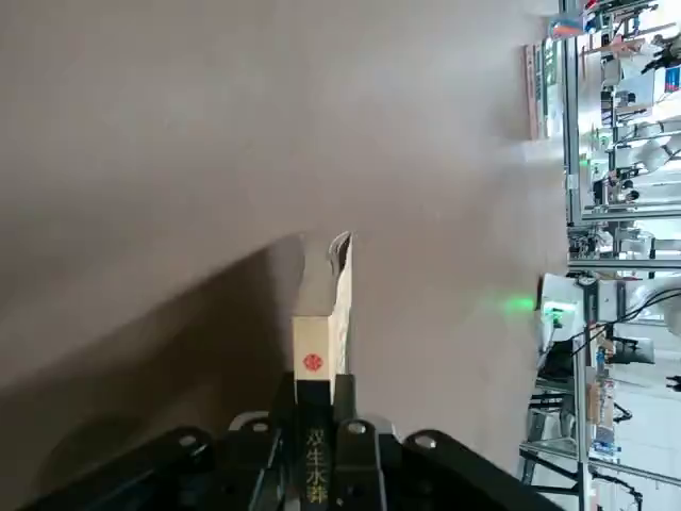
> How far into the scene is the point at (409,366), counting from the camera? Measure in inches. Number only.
18.7
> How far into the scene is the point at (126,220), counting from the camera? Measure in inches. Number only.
8.0
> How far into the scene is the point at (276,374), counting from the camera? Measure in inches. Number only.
11.5
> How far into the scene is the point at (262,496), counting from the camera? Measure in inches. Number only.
3.8
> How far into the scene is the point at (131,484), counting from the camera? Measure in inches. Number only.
3.4
